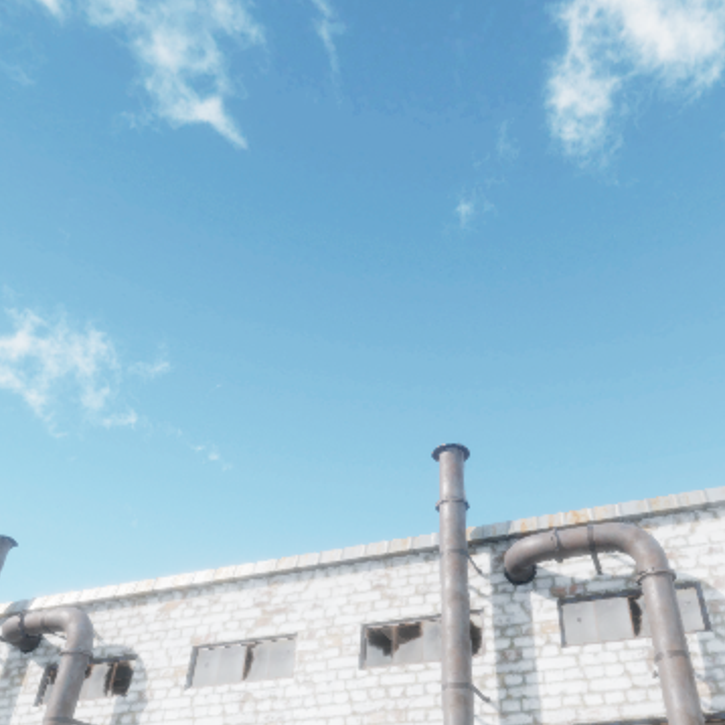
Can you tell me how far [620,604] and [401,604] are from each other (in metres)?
8.01

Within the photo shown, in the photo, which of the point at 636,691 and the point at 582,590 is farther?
the point at 582,590

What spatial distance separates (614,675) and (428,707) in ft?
12.6

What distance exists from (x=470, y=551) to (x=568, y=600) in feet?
8.23

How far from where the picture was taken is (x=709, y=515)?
12.5m

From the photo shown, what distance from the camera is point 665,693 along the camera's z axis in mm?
9707

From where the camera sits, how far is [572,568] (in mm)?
12957

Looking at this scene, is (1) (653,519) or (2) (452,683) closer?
(2) (452,683)

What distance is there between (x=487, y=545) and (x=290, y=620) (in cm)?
505

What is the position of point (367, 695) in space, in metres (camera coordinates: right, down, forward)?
(0.10, 7.21, 12.97)

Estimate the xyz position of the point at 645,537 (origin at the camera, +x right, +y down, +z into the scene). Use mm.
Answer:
(5467, 3413, 11537)

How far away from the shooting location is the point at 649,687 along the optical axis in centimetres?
1079

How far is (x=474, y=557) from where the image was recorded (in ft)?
46.1

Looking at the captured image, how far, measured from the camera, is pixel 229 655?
22.3 metres

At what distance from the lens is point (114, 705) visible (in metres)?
15.4

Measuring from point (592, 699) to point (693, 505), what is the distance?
179 inches

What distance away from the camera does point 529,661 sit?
12.0 m

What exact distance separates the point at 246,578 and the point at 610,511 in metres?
9.10

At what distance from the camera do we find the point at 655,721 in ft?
34.4

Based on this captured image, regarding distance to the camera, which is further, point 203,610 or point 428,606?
point 203,610

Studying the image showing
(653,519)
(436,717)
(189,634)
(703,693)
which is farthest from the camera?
(189,634)

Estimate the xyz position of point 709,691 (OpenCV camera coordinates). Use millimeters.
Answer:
(6367, 6041, 10326)

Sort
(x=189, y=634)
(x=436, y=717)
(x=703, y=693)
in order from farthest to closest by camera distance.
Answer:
1. (x=189, y=634)
2. (x=436, y=717)
3. (x=703, y=693)
